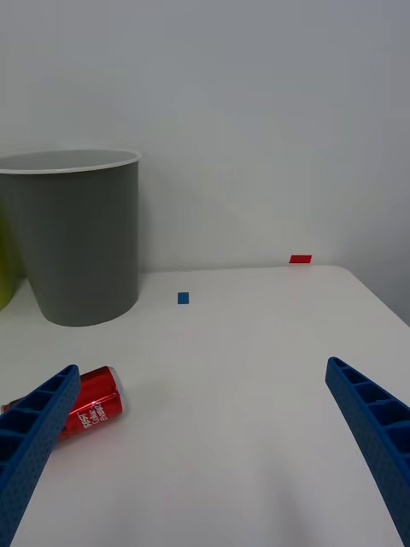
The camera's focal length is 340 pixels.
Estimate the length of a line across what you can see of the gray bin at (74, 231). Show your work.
True span: about 28.2 cm
Edges: (69, 150), (69, 325)
Span in the image = 325 - 150 = 175 px
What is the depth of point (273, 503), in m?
0.275
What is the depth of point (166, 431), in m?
0.337
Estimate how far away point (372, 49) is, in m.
0.508
